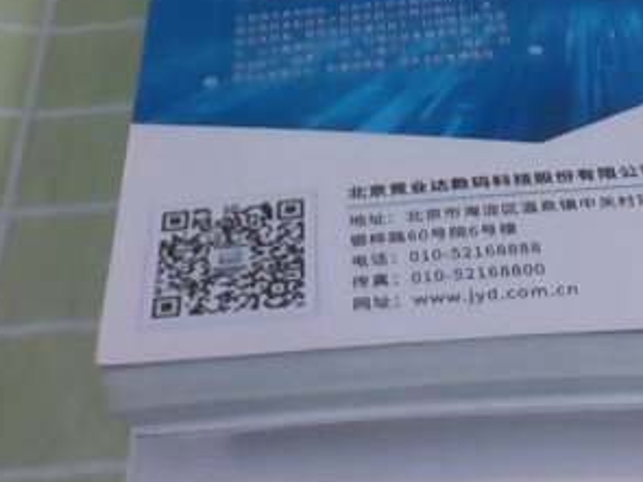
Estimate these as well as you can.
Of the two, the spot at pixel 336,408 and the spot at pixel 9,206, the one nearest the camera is the spot at pixel 336,408.
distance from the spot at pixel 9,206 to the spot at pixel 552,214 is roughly 153 millimetres
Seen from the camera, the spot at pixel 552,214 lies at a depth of 234 millimetres.
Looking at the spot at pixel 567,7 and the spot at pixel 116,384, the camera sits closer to the spot at pixel 116,384.
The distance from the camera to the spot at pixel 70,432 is 279 millimetres.
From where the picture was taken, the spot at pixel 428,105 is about 258 millimetres away.
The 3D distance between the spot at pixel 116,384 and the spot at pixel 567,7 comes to 124 millimetres.
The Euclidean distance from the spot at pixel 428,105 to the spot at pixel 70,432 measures 102 millimetres.
